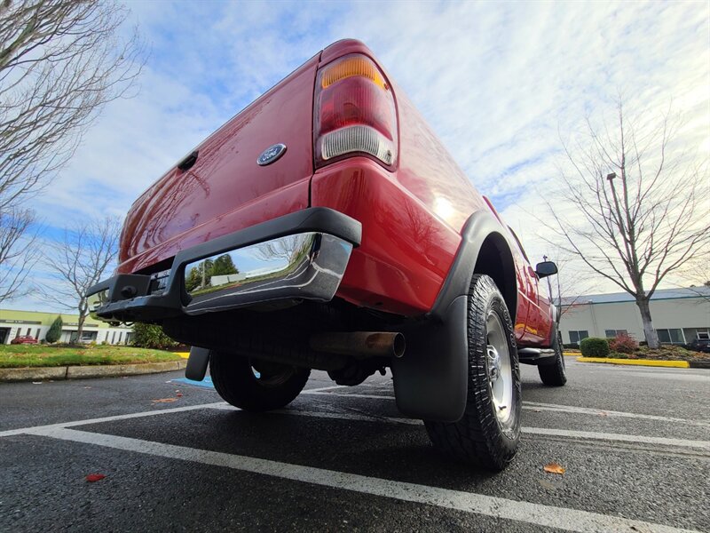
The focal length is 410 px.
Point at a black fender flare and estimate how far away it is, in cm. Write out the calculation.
Position in the image: (447, 330)
Edges: (415, 417), (495, 217)
Span in pixels = sqrt((495 - 415)^2 + (417 - 217)^2) = 215 px
Actual span ≈ 66.9 cm
Distance from the camera = focal length * actual span / span in pixels = 410 * 66.9 / 215 = 127.6 cm
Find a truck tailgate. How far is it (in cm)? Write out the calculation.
Position in the image: (228, 178)
Edges: (118, 269), (319, 56)
Span in pixels = sqrt((319 - 118)^2 + (269 - 56)^2) = 293 px
Actual span ≈ 98.8 cm
Distance from the camera = focal length * actual span / span in pixels = 410 * 98.8 / 293 = 138.3 cm
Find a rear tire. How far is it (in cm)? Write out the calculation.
Position in the image: (486, 386)
Edges: (479, 466), (493, 282)
Span in pixels = sqrt((493 - 479)^2 + (466 - 282)^2) = 185 px
Actual span ≈ 64.0 cm
Distance from the camera = focal length * actual span / span in pixels = 410 * 64.0 / 185 = 141.8 cm
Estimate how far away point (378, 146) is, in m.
1.122
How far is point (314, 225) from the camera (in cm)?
95.1
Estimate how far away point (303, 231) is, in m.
0.961
